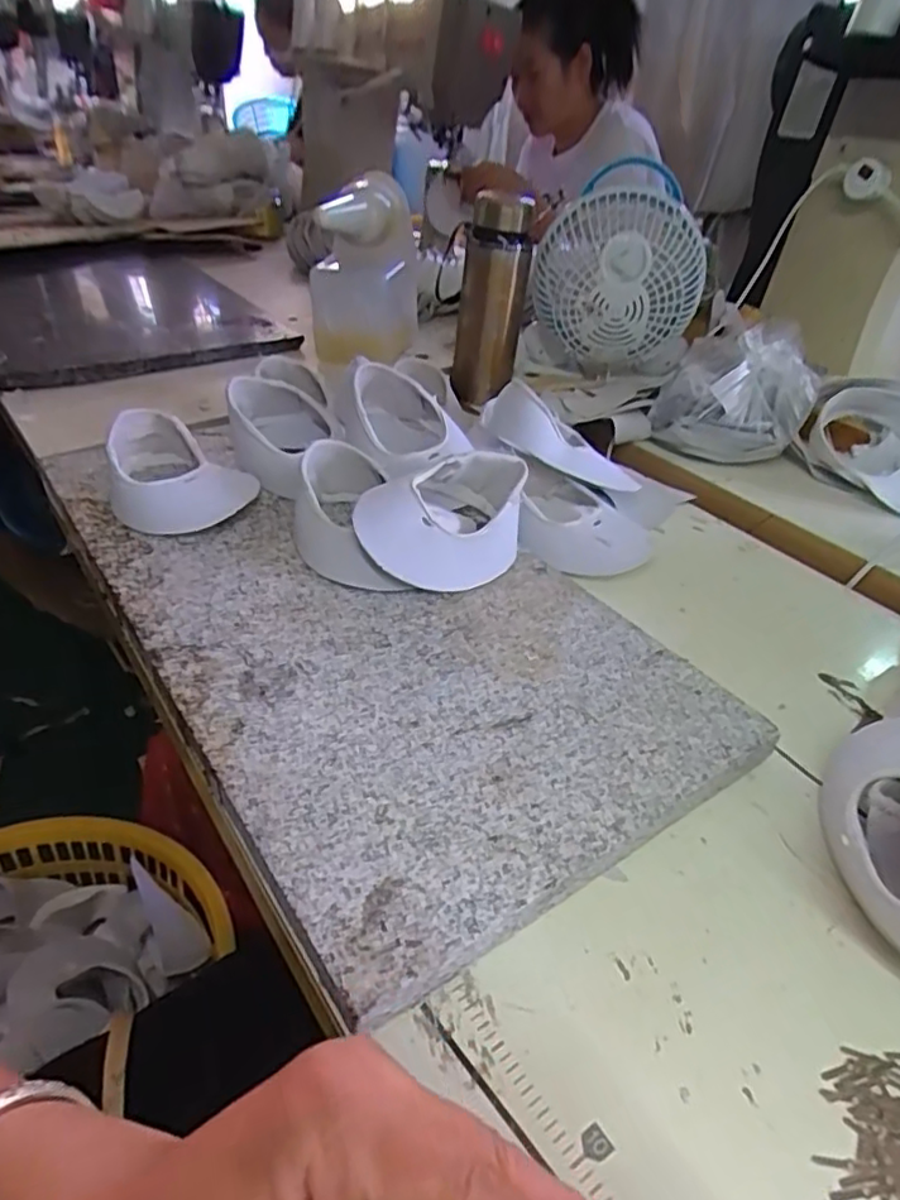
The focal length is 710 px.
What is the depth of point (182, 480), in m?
0.59
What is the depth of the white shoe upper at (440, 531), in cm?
56.9
